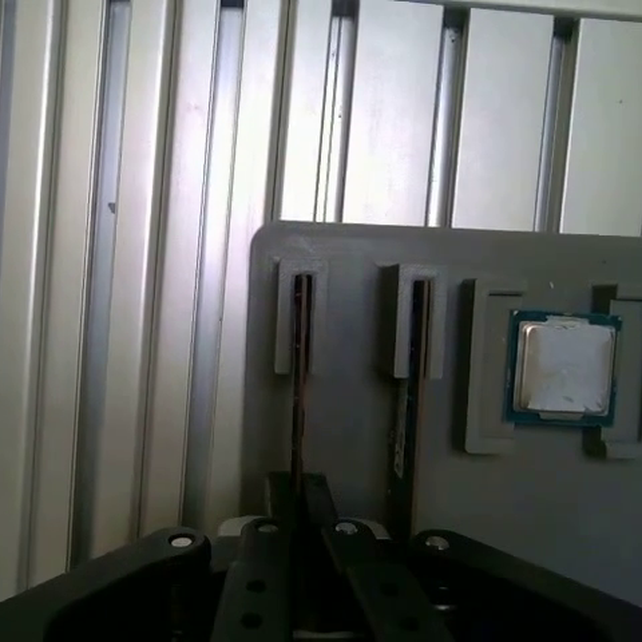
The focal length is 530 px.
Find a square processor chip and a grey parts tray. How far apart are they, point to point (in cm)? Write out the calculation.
Square processor chip: at (561, 355), depth: about 16.9 cm
Grey parts tray: at (582, 500), depth: about 18.4 cm
Gap across the image: about 5.5 cm
Depth gap = 18.4 - 16.9 = 1.5 cm
Total distance = sqrt(gap across the image^2 + depth gap^2) = sqrt(5.5^2 + 1.5^2) = 5.7 cm
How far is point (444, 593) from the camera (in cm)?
10.1
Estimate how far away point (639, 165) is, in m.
0.186
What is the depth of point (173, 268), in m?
0.187
